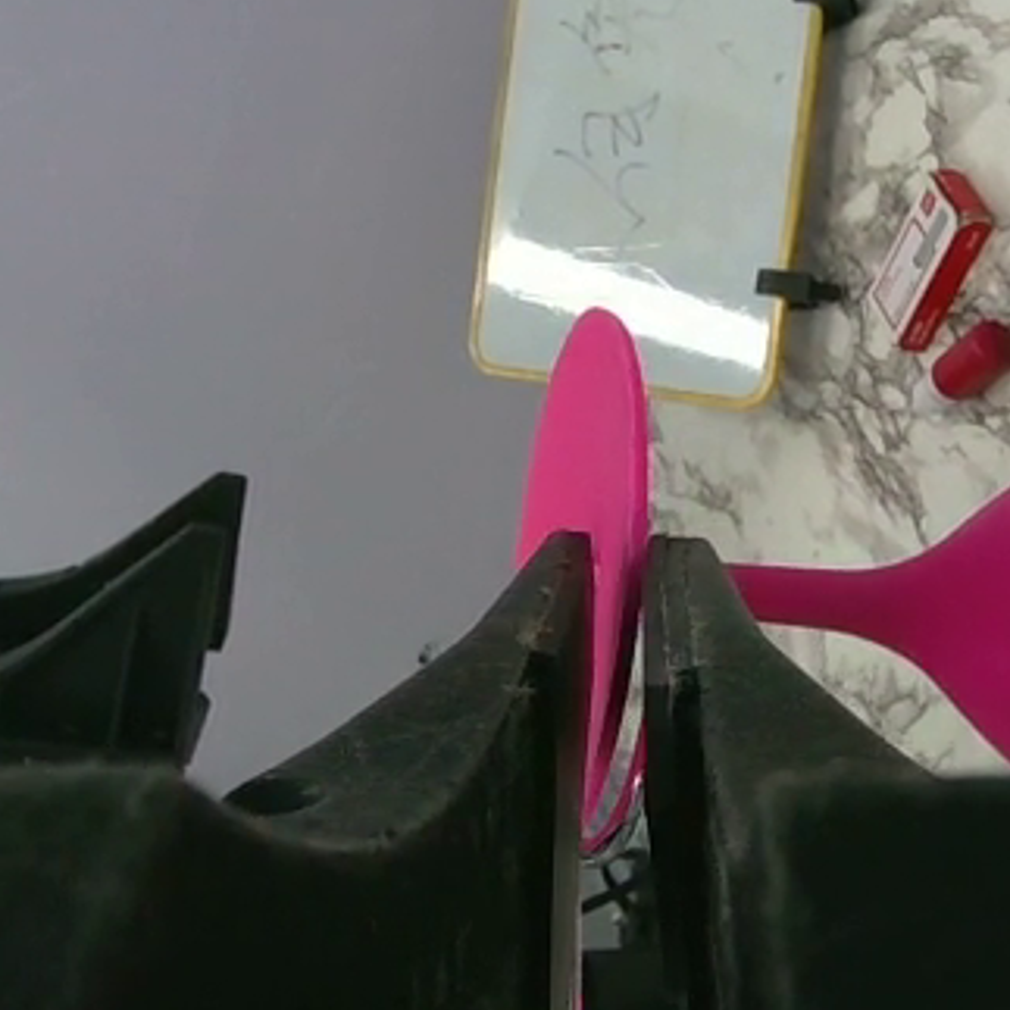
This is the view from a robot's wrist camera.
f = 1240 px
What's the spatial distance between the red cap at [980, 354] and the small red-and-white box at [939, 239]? Approx. 6.1 cm.
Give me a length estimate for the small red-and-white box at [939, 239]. Approx. 6.8 cm.
